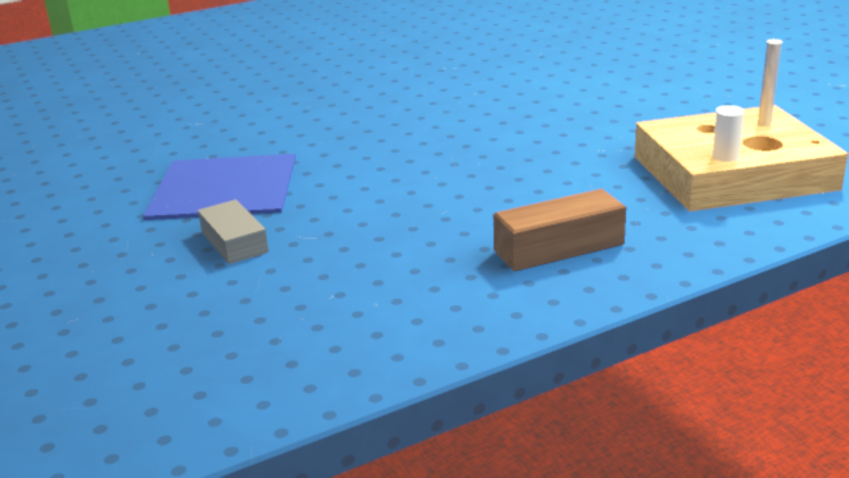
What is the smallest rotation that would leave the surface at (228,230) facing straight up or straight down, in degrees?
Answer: 0 degrees.
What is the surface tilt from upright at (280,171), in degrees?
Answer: 90 degrees.
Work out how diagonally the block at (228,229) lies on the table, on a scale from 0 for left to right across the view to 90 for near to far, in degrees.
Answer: 60 degrees.
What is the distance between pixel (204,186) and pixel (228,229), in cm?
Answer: 10.8 centimetres.
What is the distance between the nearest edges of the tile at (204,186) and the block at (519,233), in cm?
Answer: 16.5 centimetres.
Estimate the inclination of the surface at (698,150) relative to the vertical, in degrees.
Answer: 90 degrees.
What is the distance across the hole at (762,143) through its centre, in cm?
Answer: 2.8 centimetres.
